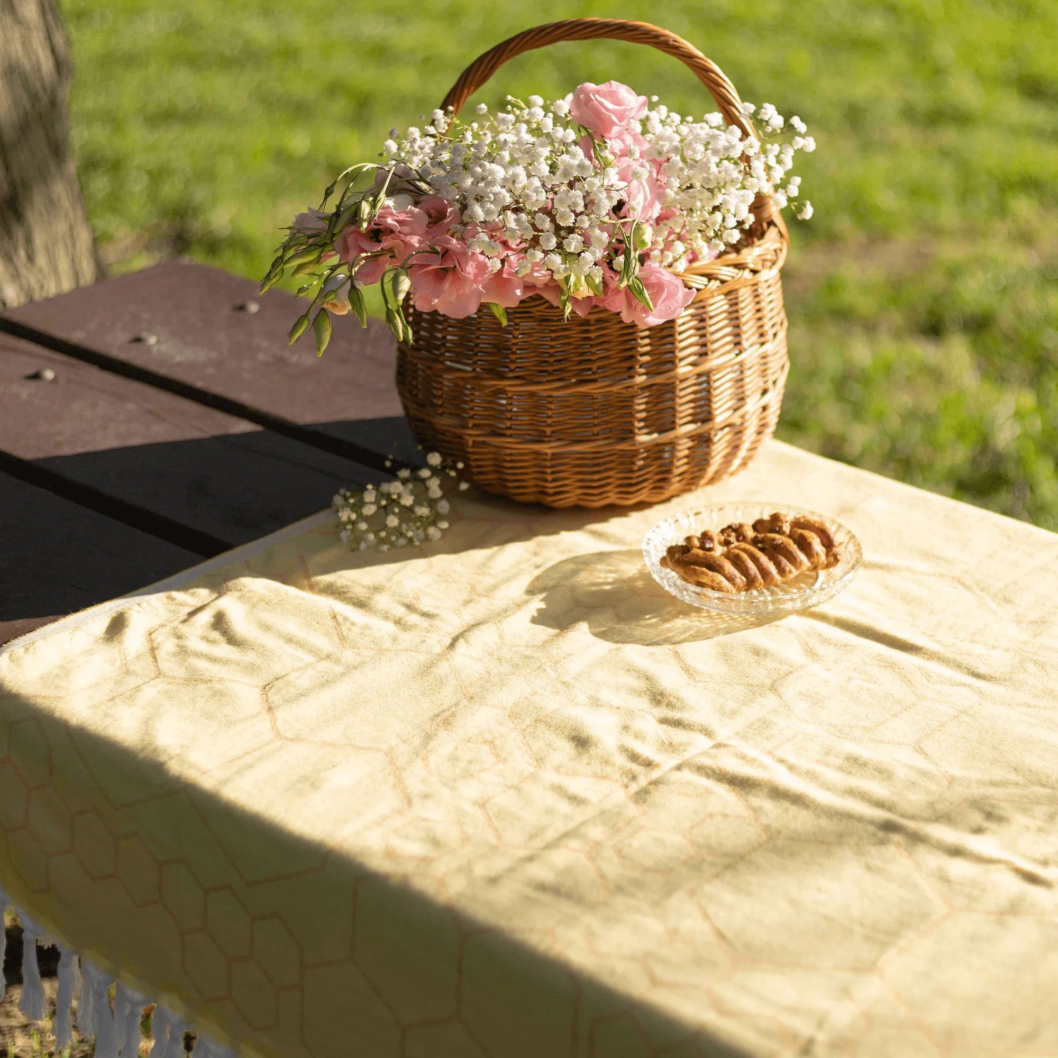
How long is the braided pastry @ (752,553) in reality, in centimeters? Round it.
14 centimeters
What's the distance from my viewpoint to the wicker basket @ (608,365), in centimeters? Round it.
165 centimeters
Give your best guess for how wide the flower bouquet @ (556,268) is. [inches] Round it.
16 inches
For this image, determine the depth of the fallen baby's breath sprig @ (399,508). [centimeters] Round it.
173 centimeters
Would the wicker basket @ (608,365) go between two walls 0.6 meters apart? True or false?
True
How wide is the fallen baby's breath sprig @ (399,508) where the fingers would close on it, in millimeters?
76 millimeters
